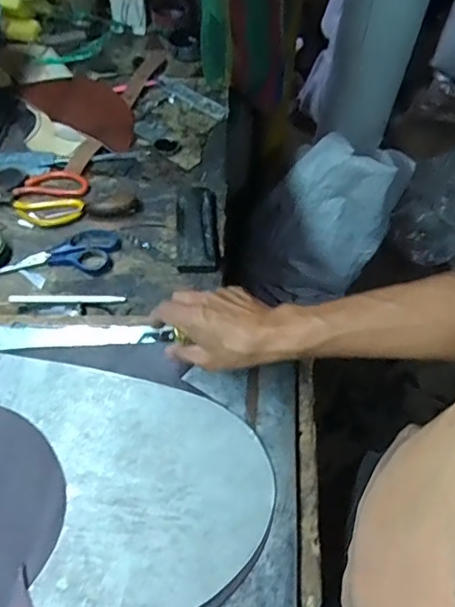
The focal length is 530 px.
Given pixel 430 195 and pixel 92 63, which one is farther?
pixel 430 195

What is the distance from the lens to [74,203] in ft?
2.549

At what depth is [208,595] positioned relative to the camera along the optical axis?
0.469 m

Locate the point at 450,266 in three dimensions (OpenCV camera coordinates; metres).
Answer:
(0.701, -0.117, 1.630)

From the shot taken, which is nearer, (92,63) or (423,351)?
(423,351)

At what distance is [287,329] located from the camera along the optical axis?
48.8 cm

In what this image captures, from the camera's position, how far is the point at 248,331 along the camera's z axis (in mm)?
499

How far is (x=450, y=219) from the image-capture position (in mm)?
1614

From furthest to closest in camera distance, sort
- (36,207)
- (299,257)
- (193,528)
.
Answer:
(299,257), (36,207), (193,528)

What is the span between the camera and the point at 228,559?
0.485m

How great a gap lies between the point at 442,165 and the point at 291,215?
592mm

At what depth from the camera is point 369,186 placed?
1.188 meters

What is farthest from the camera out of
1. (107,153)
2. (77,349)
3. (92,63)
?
(92,63)

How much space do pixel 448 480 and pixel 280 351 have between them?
0.198m

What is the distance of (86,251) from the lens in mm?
735

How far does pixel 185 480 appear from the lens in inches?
20.86

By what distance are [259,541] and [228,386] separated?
0.538 feet

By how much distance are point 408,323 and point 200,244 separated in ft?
1.163

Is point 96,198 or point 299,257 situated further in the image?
point 299,257

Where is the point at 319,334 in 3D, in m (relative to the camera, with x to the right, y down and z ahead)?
(0.084, 0.029, 0.477)

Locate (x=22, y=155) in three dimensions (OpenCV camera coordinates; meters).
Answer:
(-0.313, -0.226, 0.857)

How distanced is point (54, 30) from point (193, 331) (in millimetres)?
852

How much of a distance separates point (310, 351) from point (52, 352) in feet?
1.007
